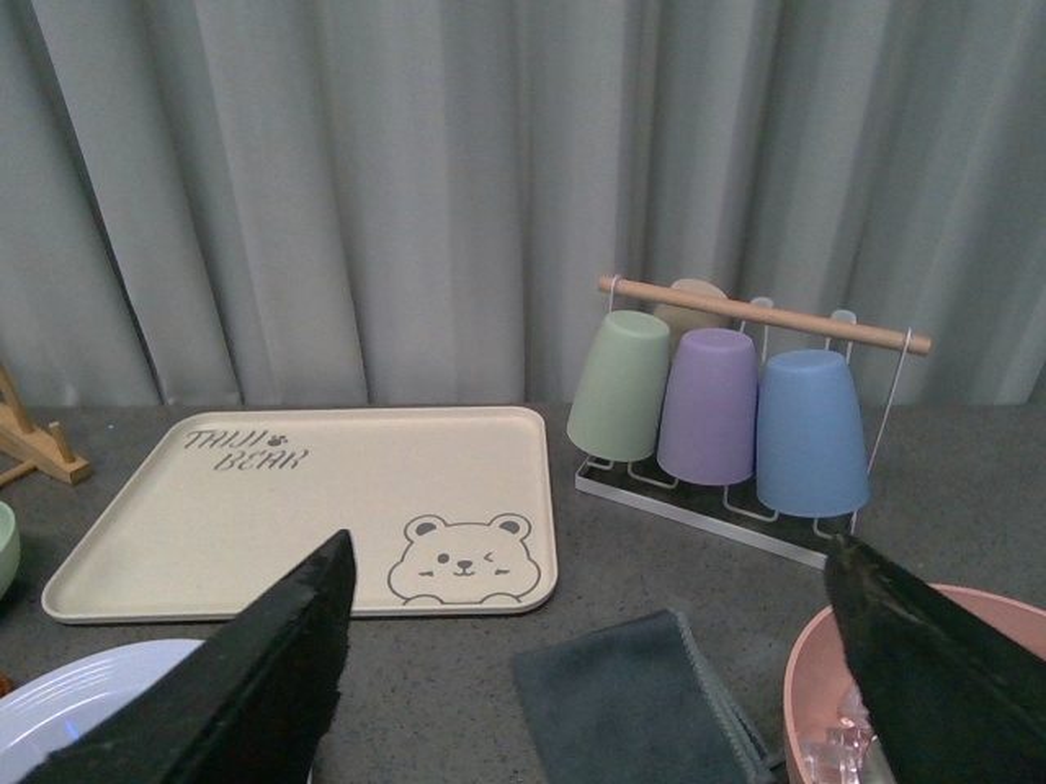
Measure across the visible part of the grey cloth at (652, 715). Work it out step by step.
Physical size ≈ 12.4 cm
Edges: (536, 752), (730, 692)
Apparent size = √((730 - 536)² + (752 - 692)²) = 203 px
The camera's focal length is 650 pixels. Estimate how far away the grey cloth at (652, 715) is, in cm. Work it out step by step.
Depth = focal length × physical size / apparent size = 650 × 12.4 / 203 = 39.7 cm
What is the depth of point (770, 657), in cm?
42.8
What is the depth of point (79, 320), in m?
0.665
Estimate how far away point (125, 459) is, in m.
0.637
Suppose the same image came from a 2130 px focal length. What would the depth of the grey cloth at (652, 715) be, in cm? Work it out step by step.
Depth = focal length × physical size / apparent size = 2130 × 12.4 / 203 = 130.1 cm
